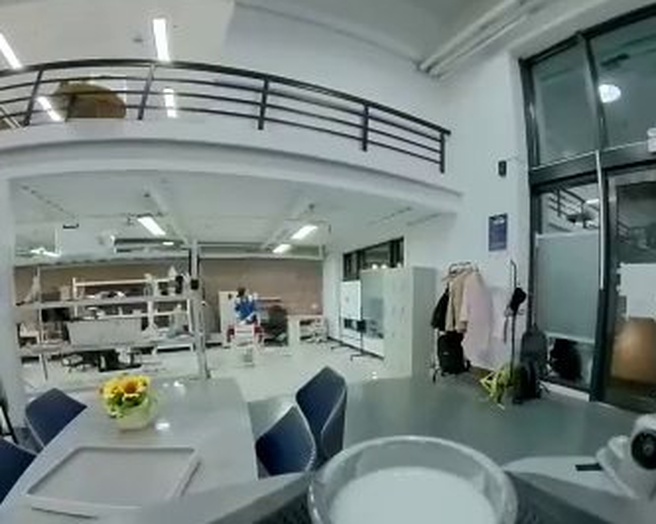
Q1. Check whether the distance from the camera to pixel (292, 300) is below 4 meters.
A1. Nope.

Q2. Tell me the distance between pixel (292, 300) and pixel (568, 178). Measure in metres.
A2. 5.68

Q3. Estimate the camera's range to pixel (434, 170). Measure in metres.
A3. 4.25

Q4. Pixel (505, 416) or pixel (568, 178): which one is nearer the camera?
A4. pixel (505, 416)

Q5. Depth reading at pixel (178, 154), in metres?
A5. 3.00

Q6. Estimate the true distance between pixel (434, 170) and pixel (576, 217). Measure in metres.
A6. 2.11

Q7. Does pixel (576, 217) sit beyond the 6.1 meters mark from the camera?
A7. Nope.

